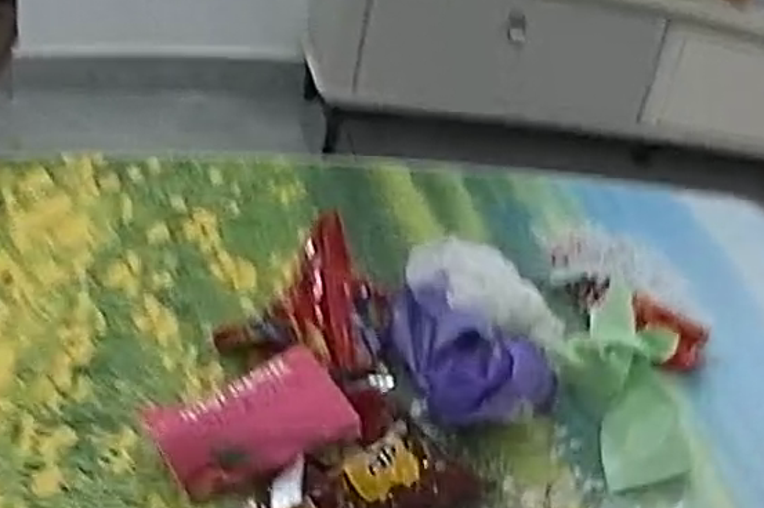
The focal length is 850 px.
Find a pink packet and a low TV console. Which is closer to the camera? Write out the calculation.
Pink packet: pixel (279, 412), depth ≈ 30.6 cm
Low TV console: pixel (409, 25), depth ≈ 137.8 cm
Compare the depths: 30.6 < 137.8
Answer: pink packet
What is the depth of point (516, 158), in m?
1.659
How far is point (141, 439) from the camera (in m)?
0.326
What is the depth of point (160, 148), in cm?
150.1
